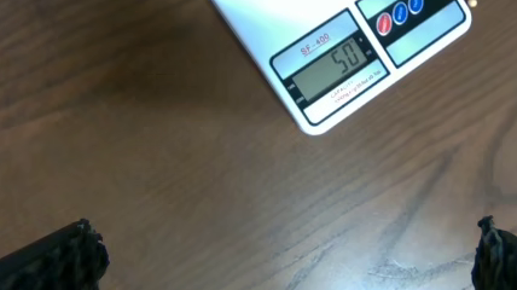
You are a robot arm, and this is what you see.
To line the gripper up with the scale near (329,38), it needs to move 2.5 centimetres to the right.
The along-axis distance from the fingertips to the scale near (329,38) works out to 19.3 centimetres.
